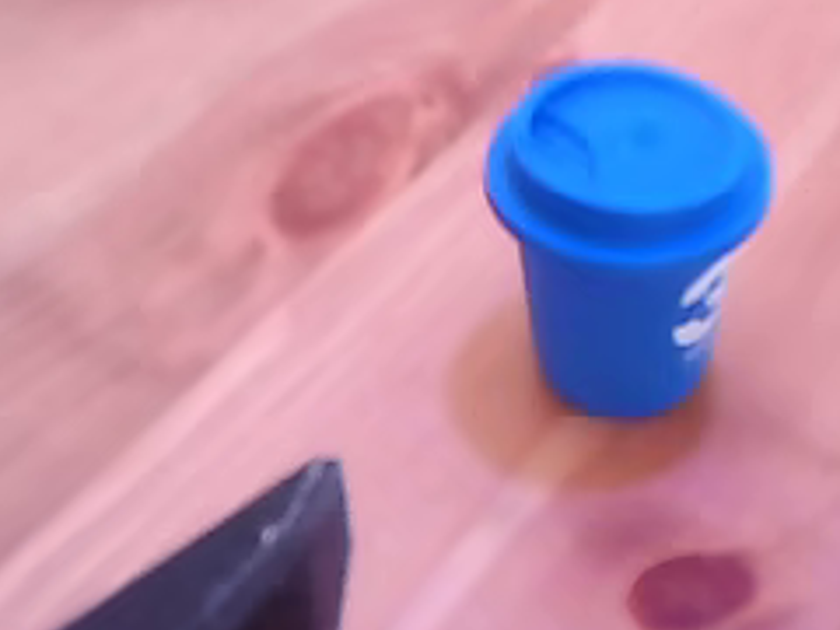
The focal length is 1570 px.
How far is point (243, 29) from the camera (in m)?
0.28
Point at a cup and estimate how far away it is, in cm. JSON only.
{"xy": [631, 180], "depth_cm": 19.1}
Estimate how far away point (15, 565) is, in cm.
19.6
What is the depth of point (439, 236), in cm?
24.2
